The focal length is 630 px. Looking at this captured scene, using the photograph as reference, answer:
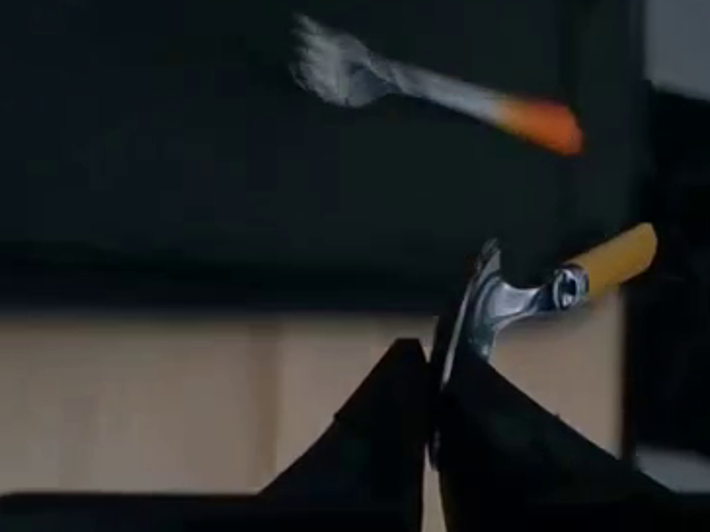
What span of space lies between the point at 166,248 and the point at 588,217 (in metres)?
0.20

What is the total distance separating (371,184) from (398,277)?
0.125 feet

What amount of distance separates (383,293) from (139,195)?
9.0 cm

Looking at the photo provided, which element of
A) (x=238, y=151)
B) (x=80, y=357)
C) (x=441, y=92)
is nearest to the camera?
(x=80, y=357)

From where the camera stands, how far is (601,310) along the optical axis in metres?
0.32

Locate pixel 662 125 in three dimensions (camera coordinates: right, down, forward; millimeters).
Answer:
(168, -77, 338)

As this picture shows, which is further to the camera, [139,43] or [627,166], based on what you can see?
[627,166]

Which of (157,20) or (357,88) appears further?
(357,88)

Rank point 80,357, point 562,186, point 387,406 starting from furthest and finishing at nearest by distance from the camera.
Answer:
point 562,186 > point 80,357 > point 387,406

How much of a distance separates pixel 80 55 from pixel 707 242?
27.5 centimetres

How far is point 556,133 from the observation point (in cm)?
29.9

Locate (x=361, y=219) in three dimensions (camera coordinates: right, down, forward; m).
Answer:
(0.003, -0.018, 0.243)

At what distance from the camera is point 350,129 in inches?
9.54

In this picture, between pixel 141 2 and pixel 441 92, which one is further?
pixel 441 92

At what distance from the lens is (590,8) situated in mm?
311

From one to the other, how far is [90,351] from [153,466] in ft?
0.14

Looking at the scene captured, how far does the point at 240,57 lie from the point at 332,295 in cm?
8.9

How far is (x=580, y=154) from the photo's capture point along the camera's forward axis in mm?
308

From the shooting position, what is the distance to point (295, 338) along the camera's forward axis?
0.750 ft

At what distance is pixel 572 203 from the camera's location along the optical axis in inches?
12.01

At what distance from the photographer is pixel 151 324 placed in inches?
8.02

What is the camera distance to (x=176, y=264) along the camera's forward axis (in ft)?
0.68

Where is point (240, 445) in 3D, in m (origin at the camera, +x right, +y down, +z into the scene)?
(-0.039, 0.062, 0.218)
